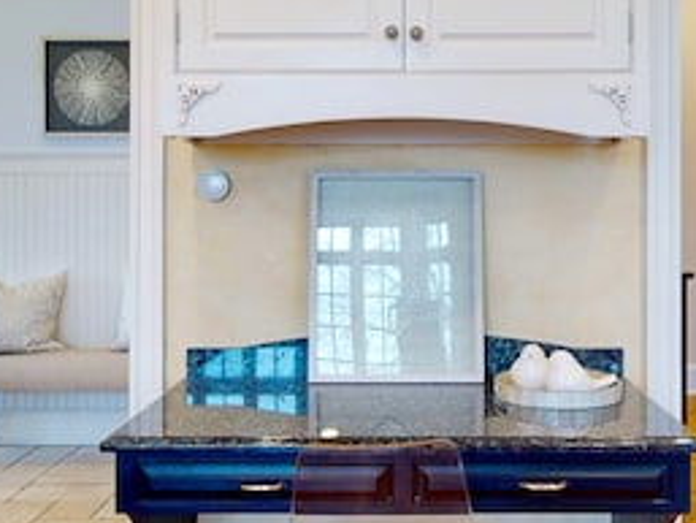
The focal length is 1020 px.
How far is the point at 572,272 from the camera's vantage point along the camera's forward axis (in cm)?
268

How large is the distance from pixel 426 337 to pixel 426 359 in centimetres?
6

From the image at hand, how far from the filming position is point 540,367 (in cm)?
241

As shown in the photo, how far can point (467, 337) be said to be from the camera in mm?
2645

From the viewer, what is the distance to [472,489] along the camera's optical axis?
2146 mm

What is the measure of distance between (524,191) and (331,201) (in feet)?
1.67

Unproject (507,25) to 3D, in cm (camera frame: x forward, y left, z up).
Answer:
(234, -38, 55)

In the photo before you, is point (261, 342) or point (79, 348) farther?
point (79, 348)

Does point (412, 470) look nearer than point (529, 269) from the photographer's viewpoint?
Yes

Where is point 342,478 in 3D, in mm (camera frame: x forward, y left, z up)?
(2055, 8, -427)

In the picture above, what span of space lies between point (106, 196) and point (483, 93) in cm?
312

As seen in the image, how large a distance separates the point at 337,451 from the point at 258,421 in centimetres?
31

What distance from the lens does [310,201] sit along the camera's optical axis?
2711mm

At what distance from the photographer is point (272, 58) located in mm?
2392

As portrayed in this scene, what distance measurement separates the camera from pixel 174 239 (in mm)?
2737

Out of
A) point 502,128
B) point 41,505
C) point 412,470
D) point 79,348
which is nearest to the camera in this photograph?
point 412,470

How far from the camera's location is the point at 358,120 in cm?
245

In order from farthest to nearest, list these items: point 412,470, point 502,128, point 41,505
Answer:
1. point 41,505
2. point 502,128
3. point 412,470

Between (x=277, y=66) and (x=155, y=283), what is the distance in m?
0.70

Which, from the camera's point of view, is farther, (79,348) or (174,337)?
(79,348)

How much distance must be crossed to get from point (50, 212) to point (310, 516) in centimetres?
338

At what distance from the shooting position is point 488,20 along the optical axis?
2.34 metres

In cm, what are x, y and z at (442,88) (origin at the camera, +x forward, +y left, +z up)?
(236, -22, 41)
